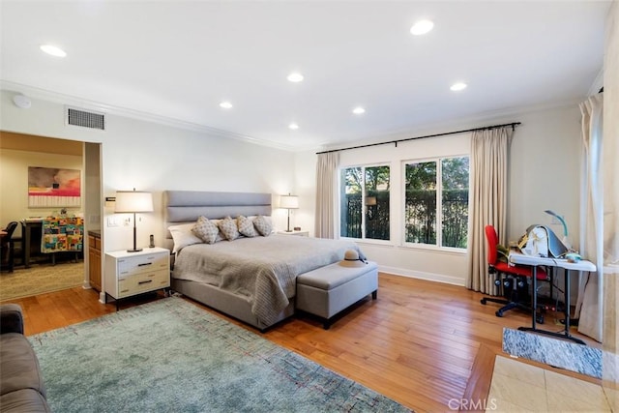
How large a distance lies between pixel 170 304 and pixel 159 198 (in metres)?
1.63

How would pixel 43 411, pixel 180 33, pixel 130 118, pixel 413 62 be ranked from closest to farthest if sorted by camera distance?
pixel 43 411 → pixel 180 33 → pixel 413 62 → pixel 130 118

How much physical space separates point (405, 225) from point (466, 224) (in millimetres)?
993

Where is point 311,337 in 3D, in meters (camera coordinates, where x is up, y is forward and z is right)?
(-1.32, 2.76, 0.02)

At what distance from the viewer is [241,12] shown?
1.87m

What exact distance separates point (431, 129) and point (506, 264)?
2392 millimetres

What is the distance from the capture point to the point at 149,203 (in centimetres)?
365

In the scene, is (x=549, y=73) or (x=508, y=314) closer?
(x=549, y=73)

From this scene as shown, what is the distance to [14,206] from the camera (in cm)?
582

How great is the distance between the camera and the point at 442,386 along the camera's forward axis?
2031 mm

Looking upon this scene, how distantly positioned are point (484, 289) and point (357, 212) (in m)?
2.54

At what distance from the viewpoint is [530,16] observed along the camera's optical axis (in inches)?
75.5

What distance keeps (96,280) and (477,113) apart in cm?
605

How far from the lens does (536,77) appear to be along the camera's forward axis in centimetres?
287

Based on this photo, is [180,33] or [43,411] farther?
[180,33]

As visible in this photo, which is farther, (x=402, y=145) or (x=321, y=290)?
(x=402, y=145)

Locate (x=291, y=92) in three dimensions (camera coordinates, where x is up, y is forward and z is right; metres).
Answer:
(1.35, 3.24, -0.21)

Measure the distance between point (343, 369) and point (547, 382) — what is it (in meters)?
1.45

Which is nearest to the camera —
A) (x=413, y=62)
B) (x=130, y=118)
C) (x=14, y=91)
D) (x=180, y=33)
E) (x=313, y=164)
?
(x=180, y=33)

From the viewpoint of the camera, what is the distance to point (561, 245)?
3.10 meters

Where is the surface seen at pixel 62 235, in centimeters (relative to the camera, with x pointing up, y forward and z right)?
(-58, 550, -497)

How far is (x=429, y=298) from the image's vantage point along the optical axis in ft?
12.5

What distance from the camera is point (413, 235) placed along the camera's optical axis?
195 inches
